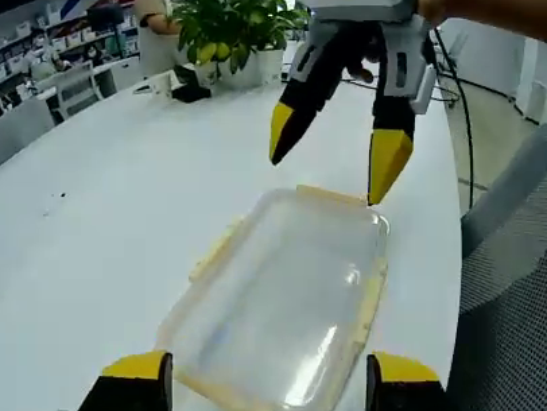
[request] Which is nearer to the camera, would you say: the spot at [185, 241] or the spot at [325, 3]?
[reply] spot at [325, 3]
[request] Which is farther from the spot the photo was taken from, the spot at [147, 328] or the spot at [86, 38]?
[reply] spot at [86, 38]
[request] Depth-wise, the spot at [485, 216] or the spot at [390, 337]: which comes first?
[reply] spot at [390, 337]
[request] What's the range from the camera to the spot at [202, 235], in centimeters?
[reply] 31.1
